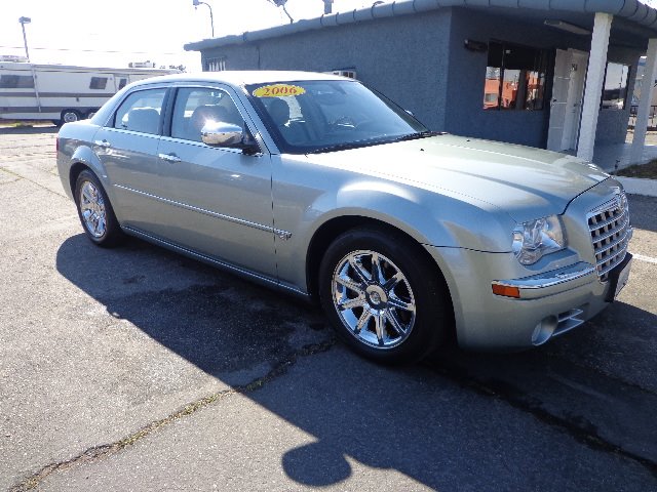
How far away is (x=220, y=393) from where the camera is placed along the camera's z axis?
9.30 feet

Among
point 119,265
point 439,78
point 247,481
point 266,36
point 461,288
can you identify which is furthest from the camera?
point 266,36

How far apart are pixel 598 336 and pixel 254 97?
2.74 m

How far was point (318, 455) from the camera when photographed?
236cm

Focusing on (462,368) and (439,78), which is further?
(439,78)

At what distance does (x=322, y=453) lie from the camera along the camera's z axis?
2367 millimetres

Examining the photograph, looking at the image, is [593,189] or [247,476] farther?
[593,189]

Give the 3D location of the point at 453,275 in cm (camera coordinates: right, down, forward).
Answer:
(61, 14, 265)

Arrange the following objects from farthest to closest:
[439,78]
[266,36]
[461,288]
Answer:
1. [266,36]
2. [439,78]
3. [461,288]

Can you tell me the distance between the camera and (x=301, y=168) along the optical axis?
3.26 metres

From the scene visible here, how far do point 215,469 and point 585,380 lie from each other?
1990mm

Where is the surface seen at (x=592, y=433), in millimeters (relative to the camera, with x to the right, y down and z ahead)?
(1225, 869, 2502)

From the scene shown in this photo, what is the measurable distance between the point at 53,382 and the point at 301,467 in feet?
5.07

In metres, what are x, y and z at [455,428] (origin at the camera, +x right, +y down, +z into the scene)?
(0.59, 0.86, 2.53)

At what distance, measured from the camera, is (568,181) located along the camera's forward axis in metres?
3.06

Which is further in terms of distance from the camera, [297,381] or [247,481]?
[297,381]

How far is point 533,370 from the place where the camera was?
3037mm

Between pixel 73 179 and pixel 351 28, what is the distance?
7431 mm

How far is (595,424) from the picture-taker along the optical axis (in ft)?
8.39

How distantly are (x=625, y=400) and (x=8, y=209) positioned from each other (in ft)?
24.5

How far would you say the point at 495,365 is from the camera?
310cm

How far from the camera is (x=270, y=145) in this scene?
11.3ft

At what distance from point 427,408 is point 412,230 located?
89 cm
